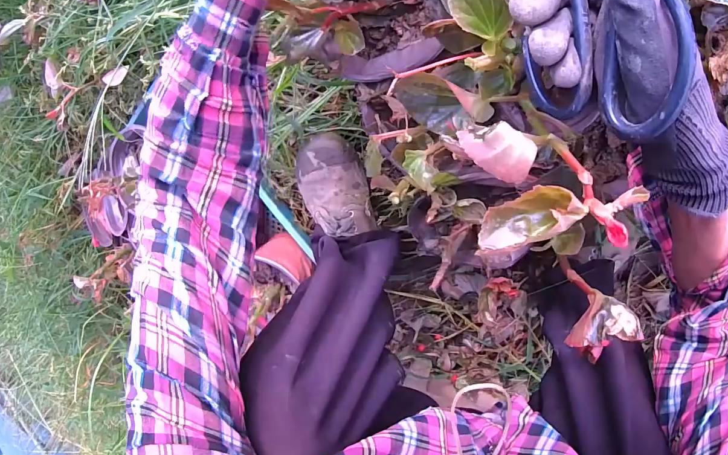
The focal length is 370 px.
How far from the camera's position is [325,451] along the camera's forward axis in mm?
188

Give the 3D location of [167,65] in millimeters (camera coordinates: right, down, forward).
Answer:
(-128, -96, 195)

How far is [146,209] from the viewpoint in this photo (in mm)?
221

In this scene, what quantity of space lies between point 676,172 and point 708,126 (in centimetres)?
3.4

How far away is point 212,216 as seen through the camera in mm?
228

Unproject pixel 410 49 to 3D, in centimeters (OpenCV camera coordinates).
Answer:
(3.9, -16.0, 30.8)

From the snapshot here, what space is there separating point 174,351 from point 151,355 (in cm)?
1.5

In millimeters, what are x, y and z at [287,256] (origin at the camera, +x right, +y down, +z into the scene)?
(-109, 43, 522)

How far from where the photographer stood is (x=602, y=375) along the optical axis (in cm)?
22.1

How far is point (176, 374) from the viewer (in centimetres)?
16.8

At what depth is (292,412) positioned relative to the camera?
0.197 m

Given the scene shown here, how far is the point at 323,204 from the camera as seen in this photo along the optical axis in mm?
478

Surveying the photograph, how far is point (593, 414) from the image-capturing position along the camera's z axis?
196 millimetres

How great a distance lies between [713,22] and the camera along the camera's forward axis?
0.179m

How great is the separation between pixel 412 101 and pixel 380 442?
0.247m
